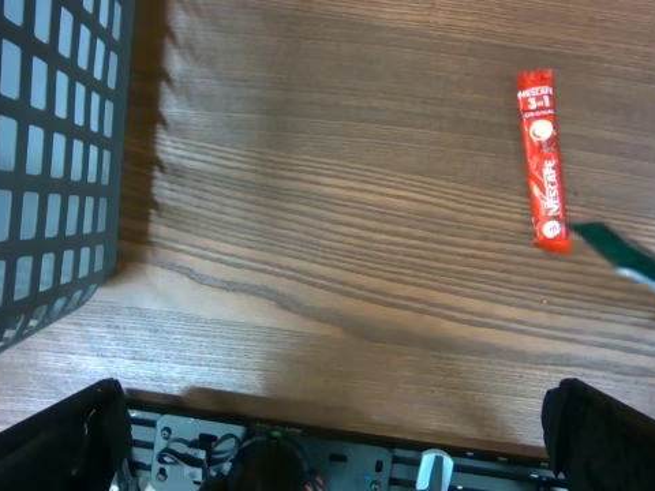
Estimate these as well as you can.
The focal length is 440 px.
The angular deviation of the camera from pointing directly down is 4°.
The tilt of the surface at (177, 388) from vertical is 90°.
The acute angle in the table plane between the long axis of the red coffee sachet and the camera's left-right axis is 83°.
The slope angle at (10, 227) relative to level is 84°.
